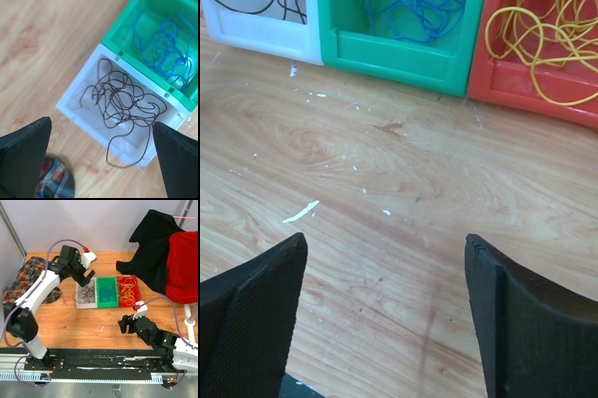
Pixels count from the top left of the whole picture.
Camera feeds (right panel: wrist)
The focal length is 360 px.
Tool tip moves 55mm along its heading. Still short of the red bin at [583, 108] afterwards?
yes
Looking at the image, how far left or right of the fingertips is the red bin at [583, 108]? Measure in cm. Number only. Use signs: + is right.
12.4
